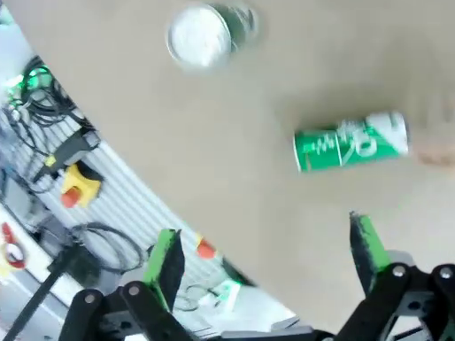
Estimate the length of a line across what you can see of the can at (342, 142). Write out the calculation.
Real size ≈ 12.9 cm
Edges: (295, 152), (406, 131)
Apparent size = √((406 - 295)² + (152 - 131)²) = 113 px
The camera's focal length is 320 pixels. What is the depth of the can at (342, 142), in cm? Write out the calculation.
Distance from the camera = focal length × real size / apparent size = 320 × 12.9 / 113 = 36.5 cm
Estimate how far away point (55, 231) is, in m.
0.79
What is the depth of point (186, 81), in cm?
39.0
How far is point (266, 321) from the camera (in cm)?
66.9
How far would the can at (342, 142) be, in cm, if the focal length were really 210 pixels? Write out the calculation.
Distance from the camera = focal length × real size / apparent size = 210 × 12.9 / 113 = 24.0 cm
